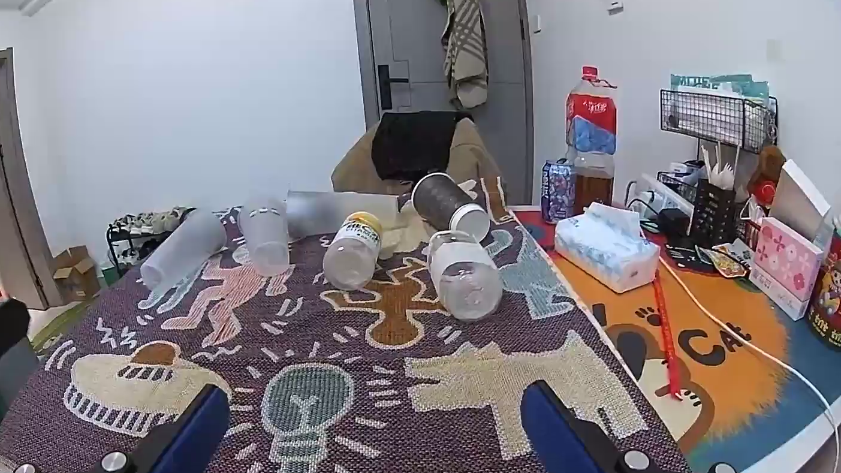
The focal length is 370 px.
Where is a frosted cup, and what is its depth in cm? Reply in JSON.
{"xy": [261, 220], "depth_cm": 55.2}
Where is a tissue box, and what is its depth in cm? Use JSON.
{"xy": [605, 242], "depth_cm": 41.2}
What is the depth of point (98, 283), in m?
2.231
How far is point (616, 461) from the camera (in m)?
0.063
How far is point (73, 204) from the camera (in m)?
1.992
